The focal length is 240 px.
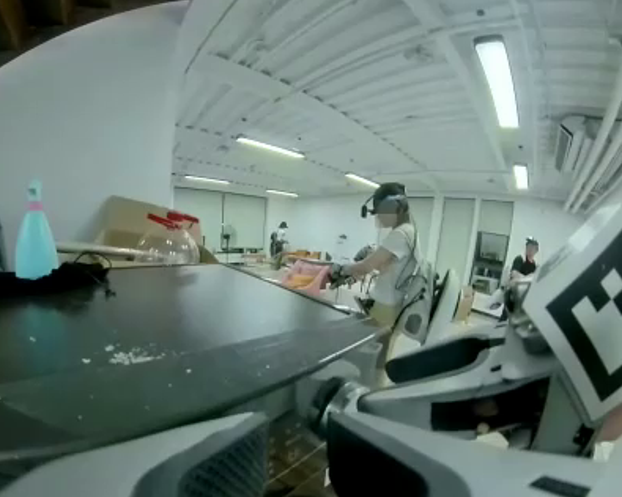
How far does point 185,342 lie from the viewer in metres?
0.176

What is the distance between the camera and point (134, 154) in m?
1.226

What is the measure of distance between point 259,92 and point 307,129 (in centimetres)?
137.7

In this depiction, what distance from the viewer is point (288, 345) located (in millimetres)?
193

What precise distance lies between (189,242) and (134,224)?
1.889 ft

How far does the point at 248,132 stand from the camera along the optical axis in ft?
12.719

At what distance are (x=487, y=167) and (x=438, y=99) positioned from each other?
7.038 feet

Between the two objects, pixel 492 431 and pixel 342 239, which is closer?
pixel 492 431

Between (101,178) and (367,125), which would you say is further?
(367,125)

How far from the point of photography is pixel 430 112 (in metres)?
2.720

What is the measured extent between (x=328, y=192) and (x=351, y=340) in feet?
18.107

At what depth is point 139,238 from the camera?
111.7cm

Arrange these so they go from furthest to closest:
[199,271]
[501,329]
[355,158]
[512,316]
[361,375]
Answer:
[355,158]
[199,271]
[361,375]
[501,329]
[512,316]

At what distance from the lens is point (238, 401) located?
115 mm

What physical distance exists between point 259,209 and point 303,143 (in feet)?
6.643

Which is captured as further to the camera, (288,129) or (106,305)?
(288,129)

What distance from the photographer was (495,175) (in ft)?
12.638

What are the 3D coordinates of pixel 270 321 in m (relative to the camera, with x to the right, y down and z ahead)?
(-0.045, 0.079, 0.247)

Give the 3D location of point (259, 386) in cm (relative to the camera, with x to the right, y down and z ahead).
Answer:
(-3.2, 8.5, 12.9)

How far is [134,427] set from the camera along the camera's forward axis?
0.252ft

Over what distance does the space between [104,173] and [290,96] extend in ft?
7.419

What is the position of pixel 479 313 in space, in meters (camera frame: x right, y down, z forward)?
(3.950, 1.360, 4.777)

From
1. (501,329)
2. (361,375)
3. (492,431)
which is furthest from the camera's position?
(361,375)
